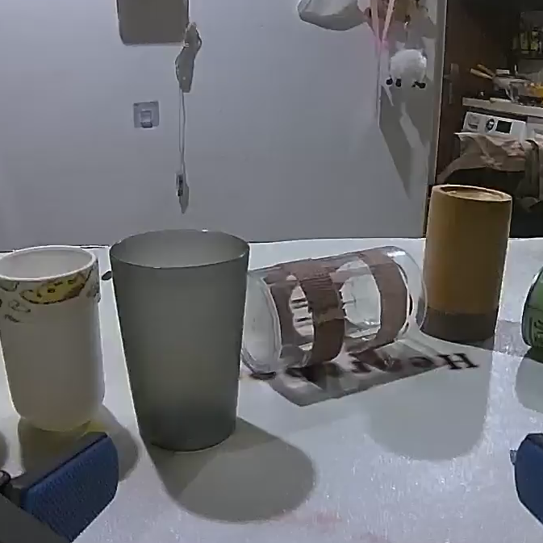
After the wrist spins the camera 180 degrees about its viewing axis, where does the grey tumbler appear, right or left?
Right
For someone standing across from the camera and looking straight back at it, is the paper cup to the left or right of the grey tumbler?
Right
In a right-to-left scan of the image, is the paper cup met before or after the midpoint?
After
